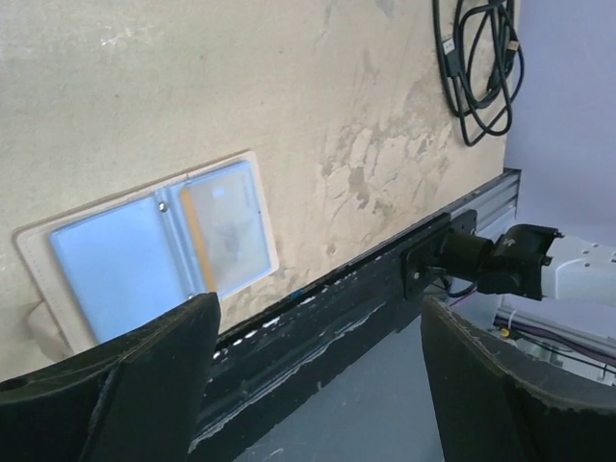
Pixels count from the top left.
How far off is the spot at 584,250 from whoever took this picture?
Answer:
Its depth is about 432 mm.
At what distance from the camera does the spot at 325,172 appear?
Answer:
It's about 382 mm away.
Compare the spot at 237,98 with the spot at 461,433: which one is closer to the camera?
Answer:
It's the spot at 461,433.
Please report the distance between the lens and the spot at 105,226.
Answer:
About 253 mm from the camera.
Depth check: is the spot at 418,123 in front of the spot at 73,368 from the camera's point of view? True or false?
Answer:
false
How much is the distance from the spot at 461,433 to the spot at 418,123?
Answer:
Roughly 428 mm.
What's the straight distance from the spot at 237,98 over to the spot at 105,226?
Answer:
I'd say 124 mm.
